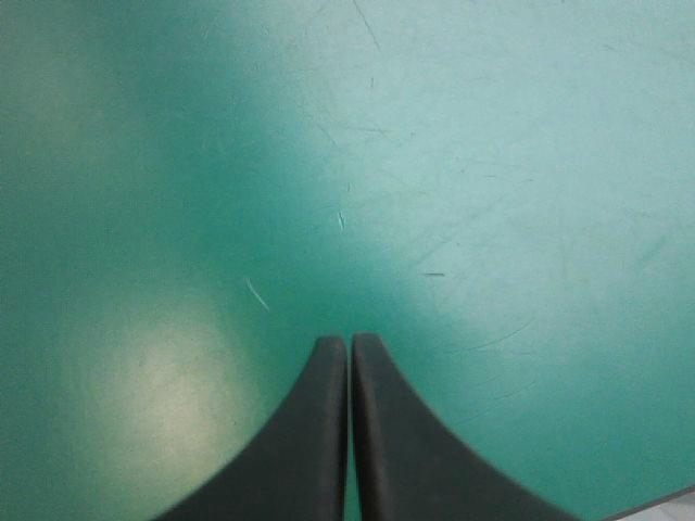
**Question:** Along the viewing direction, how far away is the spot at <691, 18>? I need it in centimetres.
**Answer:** 25.4 centimetres

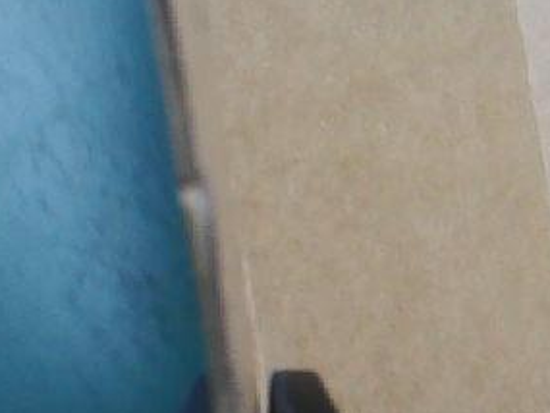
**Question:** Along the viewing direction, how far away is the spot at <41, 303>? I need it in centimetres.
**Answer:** 32.8 centimetres

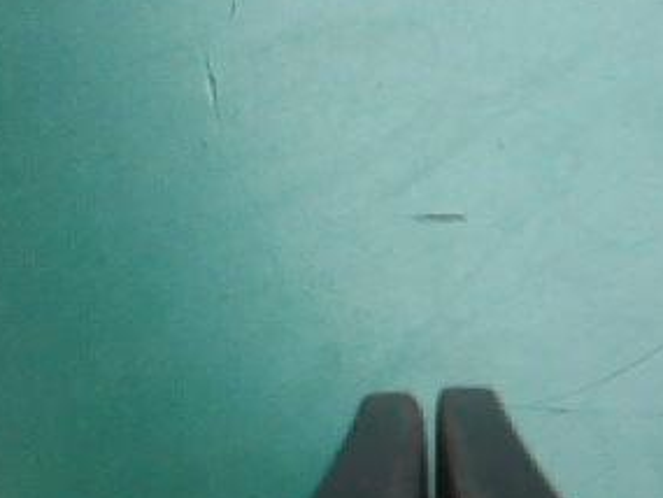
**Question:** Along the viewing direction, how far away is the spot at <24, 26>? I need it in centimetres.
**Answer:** 22.4 centimetres

